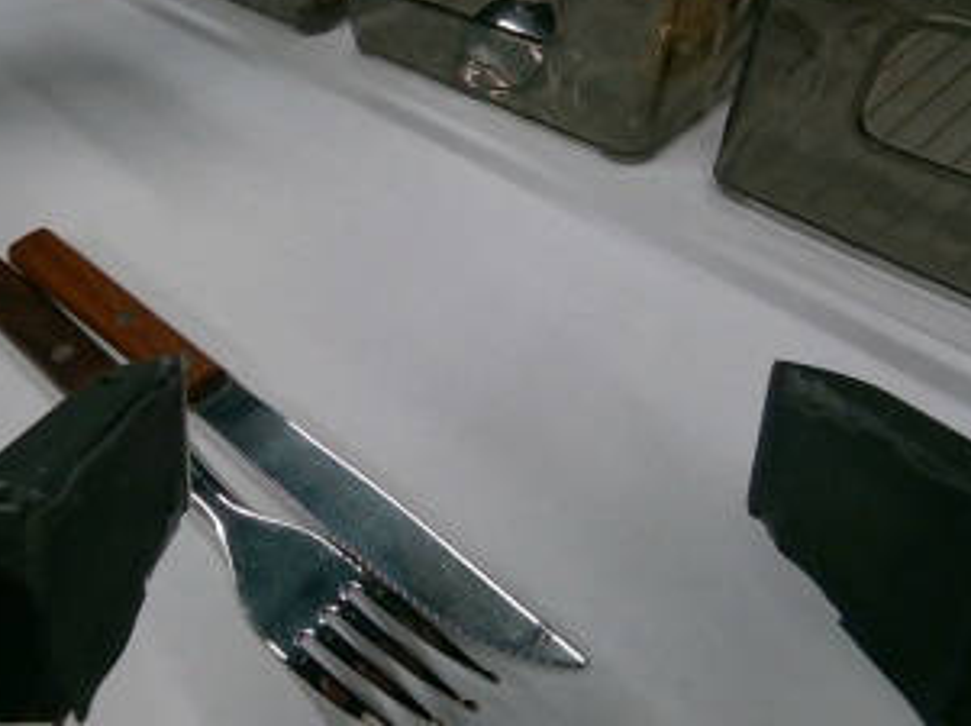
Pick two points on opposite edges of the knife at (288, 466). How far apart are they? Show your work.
Physical size ≈ 1.4 cm
Edges: (275, 483), (312, 437)
Size in the image = √((312 - 275)² + (483 - 437)²) = 59 px
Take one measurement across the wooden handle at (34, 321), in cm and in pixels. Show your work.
Physical size ≈ 1.4 cm
Edges: (15, 343), (50, 305)
Size in the image = √((50 - 15)² + (343 - 305)²) = 52 px
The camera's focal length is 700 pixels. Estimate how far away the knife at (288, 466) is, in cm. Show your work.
Distance from the camera = focal length × physical size / size in the image = 700 × 1.4 / 59 = 16.6 cm
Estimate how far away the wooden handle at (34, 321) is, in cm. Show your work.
Distance from the camera = focal length × physical size / size in the image = 700 × 1.4 / 52 = 18.8 cm
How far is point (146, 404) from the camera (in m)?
0.08
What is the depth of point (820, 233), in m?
0.20
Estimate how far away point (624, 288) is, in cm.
19.3
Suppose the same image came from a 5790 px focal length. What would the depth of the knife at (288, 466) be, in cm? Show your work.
Distance from the camera = focal length × physical size / size in the image = 5790 × 1.4 / 59 = 137.4 cm
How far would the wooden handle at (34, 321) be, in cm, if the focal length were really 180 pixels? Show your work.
Distance from the camera = focal length × physical size / size in the image = 180 × 1.4 / 52 = 4.8 cm
